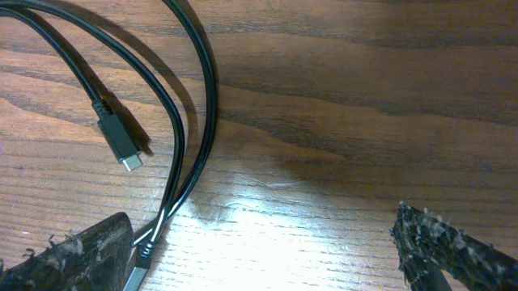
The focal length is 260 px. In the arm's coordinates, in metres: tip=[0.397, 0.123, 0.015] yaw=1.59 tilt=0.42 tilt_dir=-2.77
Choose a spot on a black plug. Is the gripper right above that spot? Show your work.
Black plug: at (125, 148)
Where the gripper would land: (265, 219)
Gap right in the picture ≈ -0.064 m
Gap up in the picture ≈ 0.032 m
Picture right, in the arm's axes = (cos(yaw), sin(yaw)) = (cos(1.59), sin(1.59)) = (-0.019, 1.000)
Picture up, in the arm's axes = (-sin(yaw), cos(yaw)) = (-1.000, -0.019)
Move = gap right × picture right + gap up × picture up = -0.064 × (-0.019, 1.000) + 0.032 × (-1.000, -0.019) = (-0.031, -0.065) m
New position = tip + move = (0.397, 0.123) + (-0.031, -0.065) = (0.366, 0.058) m
Distance to move = √((-0.031)² + (-0.065)²) = 0.072 m
Lined up (within 0.02 m)? 0.072 ≥ 0.02, so no
